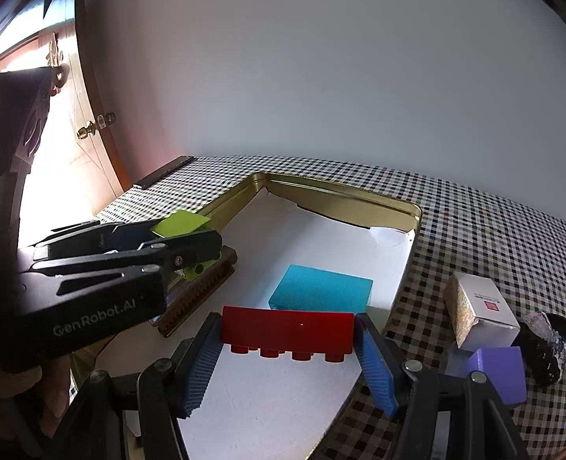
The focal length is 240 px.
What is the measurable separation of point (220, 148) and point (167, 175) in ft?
0.480

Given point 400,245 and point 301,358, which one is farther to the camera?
point 400,245

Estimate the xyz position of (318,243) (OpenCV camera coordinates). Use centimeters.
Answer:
(3.5, 1.3, 23.6)

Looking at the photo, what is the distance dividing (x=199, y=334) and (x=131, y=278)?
0.124 ft

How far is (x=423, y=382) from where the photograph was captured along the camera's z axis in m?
0.056

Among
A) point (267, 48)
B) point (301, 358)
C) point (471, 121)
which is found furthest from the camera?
point (267, 48)

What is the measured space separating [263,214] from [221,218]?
49mm

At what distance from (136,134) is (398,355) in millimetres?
955

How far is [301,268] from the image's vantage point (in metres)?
0.172

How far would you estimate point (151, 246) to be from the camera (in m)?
0.103

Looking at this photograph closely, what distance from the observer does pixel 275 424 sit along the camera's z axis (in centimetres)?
11.0

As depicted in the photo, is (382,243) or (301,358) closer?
(301,358)

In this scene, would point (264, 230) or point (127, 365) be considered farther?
point (264, 230)

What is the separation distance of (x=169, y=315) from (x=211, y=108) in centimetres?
49.4

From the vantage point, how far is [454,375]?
9.7 centimetres

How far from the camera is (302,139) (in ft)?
1.456

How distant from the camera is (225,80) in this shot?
0.440m

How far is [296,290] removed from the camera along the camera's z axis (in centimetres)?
15.7

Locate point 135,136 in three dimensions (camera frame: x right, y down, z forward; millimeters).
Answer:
(-546, -360, 726)

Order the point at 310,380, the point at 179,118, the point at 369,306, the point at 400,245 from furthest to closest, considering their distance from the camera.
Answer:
the point at 179,118 > the point at 400,245 > the point at 369,306 > the point at 310,380

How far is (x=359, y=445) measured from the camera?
3.72 inches

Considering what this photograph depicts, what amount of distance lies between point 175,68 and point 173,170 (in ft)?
0.919

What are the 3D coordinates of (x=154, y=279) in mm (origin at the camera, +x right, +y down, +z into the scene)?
(-45, 16, 74)
